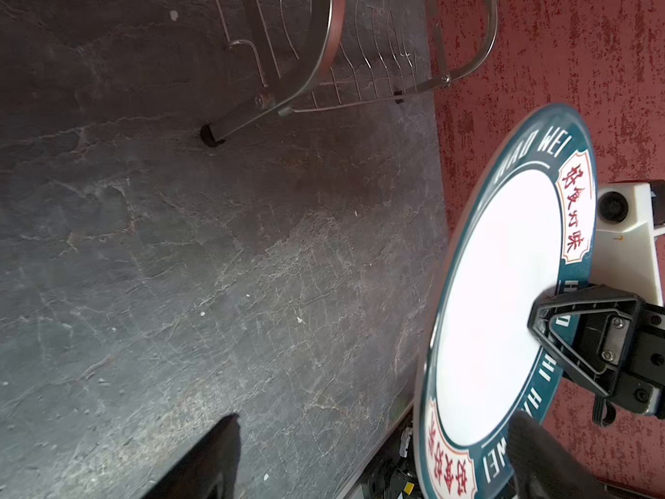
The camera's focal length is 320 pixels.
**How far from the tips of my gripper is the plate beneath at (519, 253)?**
About 11.8 centimetres.

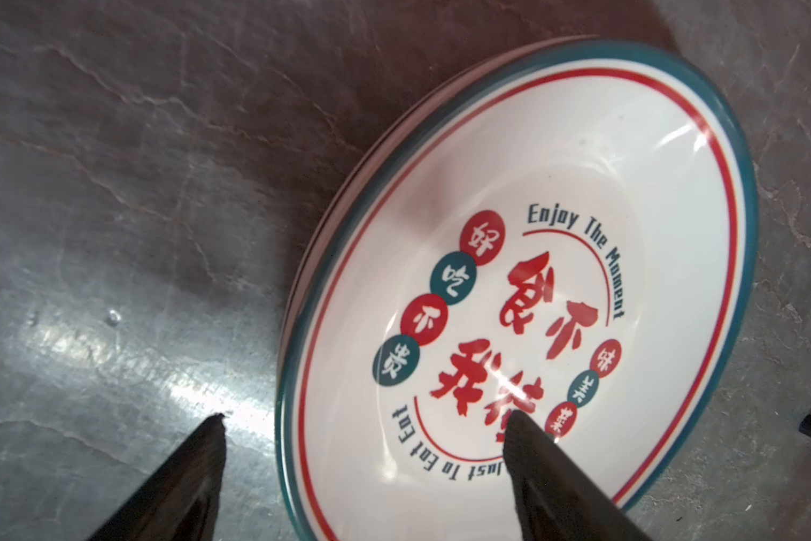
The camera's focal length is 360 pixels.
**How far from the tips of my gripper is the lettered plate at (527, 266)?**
About 8.1 centimetres.

